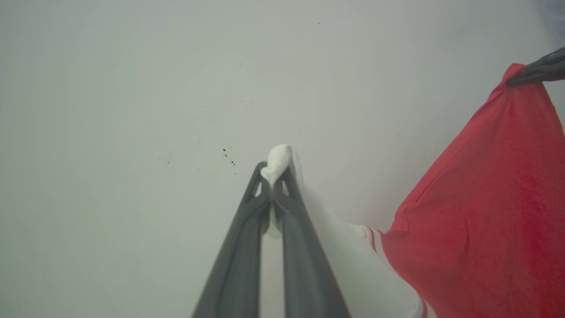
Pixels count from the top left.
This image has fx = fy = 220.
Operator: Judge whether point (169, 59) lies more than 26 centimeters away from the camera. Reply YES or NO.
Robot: YES
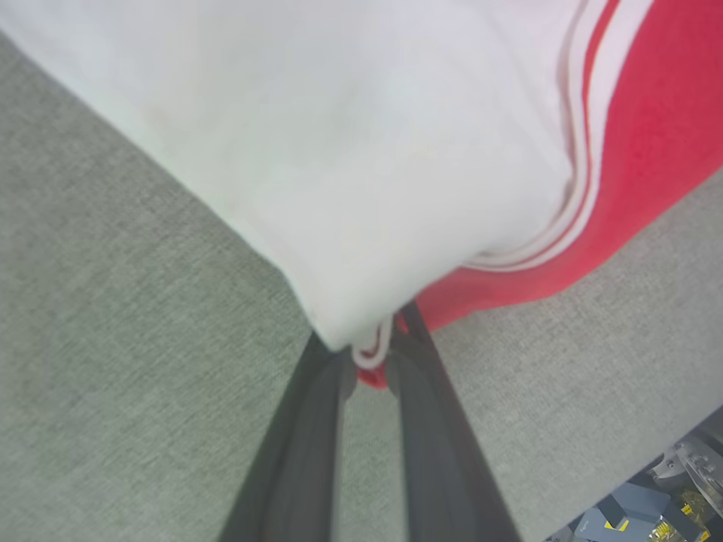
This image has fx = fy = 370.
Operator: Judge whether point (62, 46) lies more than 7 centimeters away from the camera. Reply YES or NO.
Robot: YES
